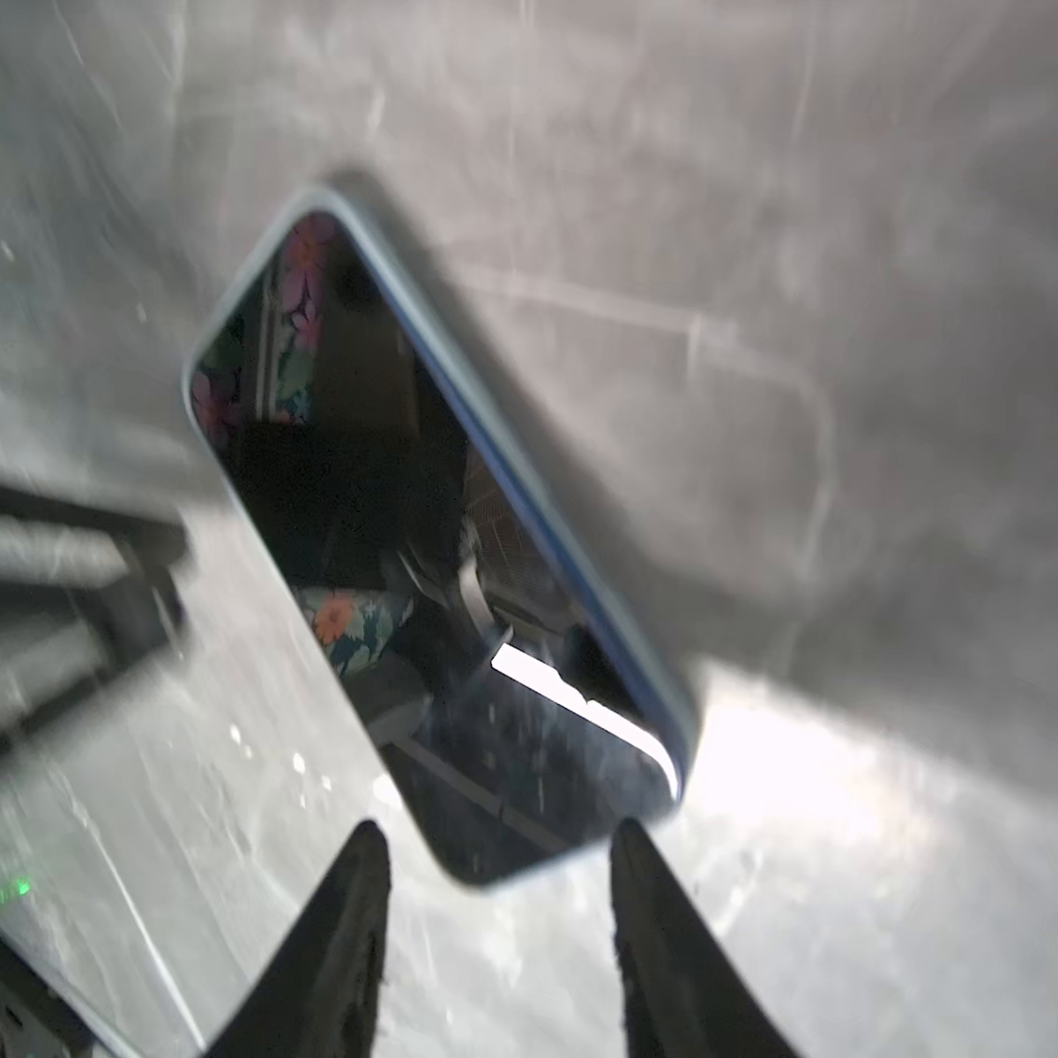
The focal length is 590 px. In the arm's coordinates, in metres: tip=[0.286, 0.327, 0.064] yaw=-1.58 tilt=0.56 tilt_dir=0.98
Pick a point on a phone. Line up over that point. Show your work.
Phone: pixel (520, 703)
Spot straight below the gripper: (575, 715)
Gap right in the picture ≈ -0.013 m
Gap up in the picture ≈ 0.000 m
Picture right, in the arm's axes = (cos(yaw), sin(yaw)) = (cos(-1.58), sin(-1.58)) = (-0.009, -1.000)
Picture up, in the arm's axes = (-sin(yaw), cos(yaw)) = (1.000, -0.009)
Move = gap right · picture right + gap up · picture up = -0.013 · (-0.009, -1.000) + 0.000 · (1.000, -0.009) = (0.000, 0.013) m
New position = tip + move = (0.286, 0.327) + (0.000, 0.013) = (0.286, 0.340) m
Distance to move = √(0.000² + 0.013²) = 0.013 m
Lined up already (within 0.02 m)? 0.013 < 0.02, so yes
